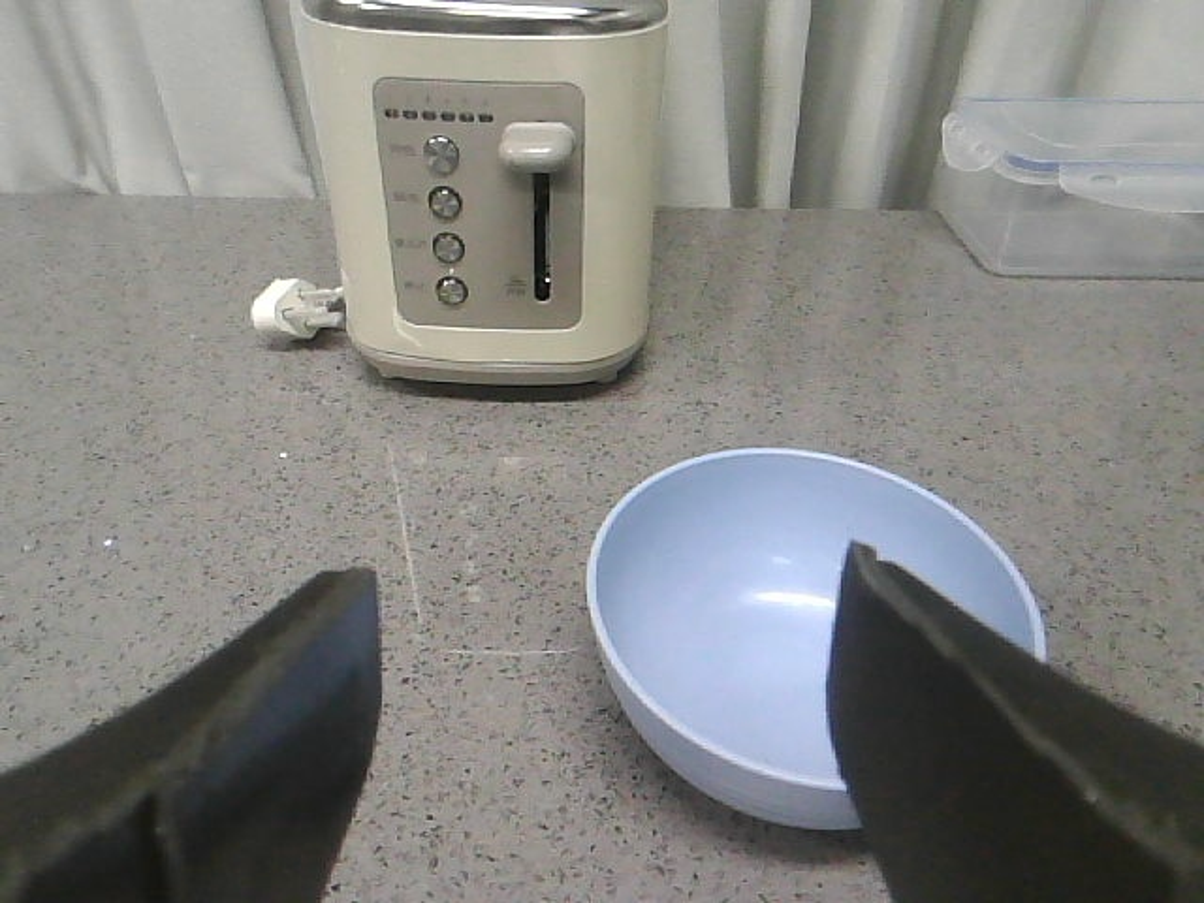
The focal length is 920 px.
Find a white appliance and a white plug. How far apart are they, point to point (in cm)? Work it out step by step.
White appliance: at (486, 126), depth ~ 36.7 cm
White plug: at (290, 309), depth ~ 47.2 cm
Offset across the image ~ 12.8 cm
Depth offset = 47.2 - 36.7 = 10.5 cm
Total distance = sqrt(offset across the image**2 + depth offset**2) = sqrt(12.8**2 + 10.5**2) = 16.6 cm
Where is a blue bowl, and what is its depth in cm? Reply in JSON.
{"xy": [717, 559], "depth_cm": 33.8}
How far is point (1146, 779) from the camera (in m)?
0.067
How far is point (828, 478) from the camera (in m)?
0.332
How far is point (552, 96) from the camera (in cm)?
36.1
